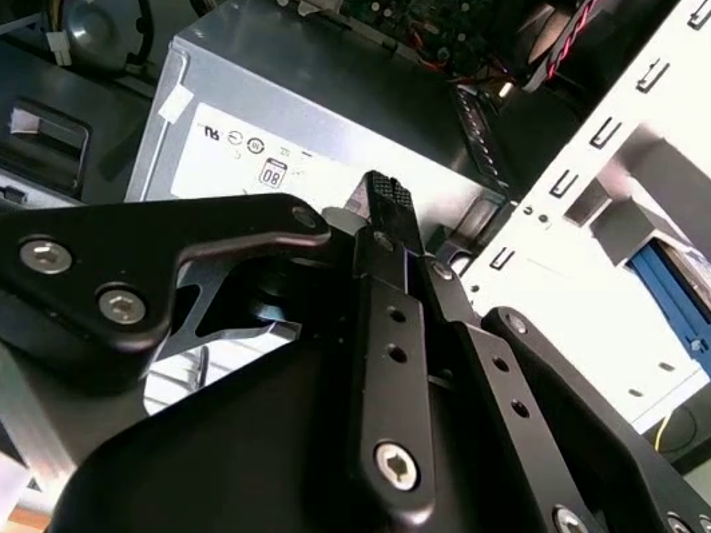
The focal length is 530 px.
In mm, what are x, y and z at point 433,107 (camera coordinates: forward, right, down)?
(263, 39, -80)

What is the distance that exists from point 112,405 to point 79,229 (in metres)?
0.028

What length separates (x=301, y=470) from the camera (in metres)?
0.067

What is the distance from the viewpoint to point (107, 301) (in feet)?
0.234

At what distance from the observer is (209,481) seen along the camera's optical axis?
6.1 centimetres

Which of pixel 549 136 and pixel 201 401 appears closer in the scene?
pixel 201 401

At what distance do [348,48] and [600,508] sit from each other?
241 millimetres

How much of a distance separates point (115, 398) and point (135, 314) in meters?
0.012

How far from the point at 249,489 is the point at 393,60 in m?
0.281

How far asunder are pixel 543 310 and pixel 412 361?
395mm

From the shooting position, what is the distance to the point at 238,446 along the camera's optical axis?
0.217 ft

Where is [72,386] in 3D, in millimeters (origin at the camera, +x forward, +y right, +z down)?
(71, -38, 16)

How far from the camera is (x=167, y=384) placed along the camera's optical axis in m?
0.515

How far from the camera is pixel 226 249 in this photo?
0.095m

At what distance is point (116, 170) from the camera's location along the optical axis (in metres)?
0.267

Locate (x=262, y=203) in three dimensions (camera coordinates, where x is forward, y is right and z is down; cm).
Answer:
(11.1, -2.0, -1.3)

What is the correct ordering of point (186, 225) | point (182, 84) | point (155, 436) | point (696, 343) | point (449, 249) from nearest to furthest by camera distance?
1. point (155, 436)
2. point (186, 225)
3. point (182, 84)
4. point (449, 249)
5. point (696, 343)

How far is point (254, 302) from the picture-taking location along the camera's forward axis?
109 mm

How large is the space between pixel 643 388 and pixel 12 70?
562 mm

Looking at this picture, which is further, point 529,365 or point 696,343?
point 696,343

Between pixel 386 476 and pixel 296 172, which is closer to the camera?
pixel 386 476

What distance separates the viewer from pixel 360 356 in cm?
8.1

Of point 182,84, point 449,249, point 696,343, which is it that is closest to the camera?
point 182,84
